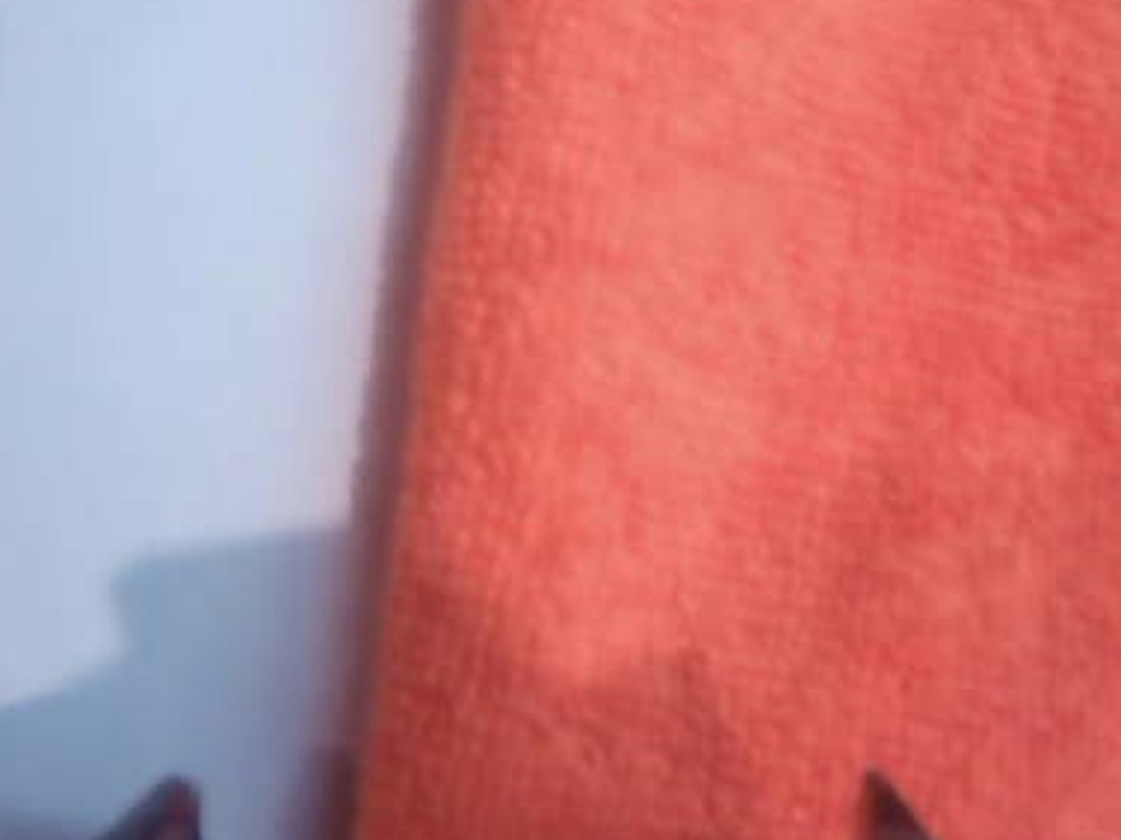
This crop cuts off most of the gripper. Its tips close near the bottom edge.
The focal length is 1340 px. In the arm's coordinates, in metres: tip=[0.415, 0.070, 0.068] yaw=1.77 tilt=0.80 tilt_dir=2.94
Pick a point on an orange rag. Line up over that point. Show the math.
Orange rag: at (1001, 309)
Going straight down, the gripper lands at: (466, 794)
Error right in the image ~ 0.050 m
Error up in the image ~ 0.044 m
Image right, in the arm's axes = (cos(yaw), sin(yaw)) = (cos(1.77), sin(1.77)) = (-0.198, 0.980)
Image up, in the arm's axes = (-sin(yaw), cos(yaw)) = (-0.980, -0.198)
Move = error right * image right + error up * image up = 0.050 * (-0.198, 0.980) + 0.044 * (-0.980, -0.198) = (-0.053, 0.040) m
Goal = tip + move = (0.415, 0.070) + (-0.053, 0.040) = (0.362, 0.110) m
Distance to move = sqrt((-0.053)**2 + 0.040**2) = 0.066 m
Lined up to begin with (within 0.02 m)? 0.066 >= 0.02, so no
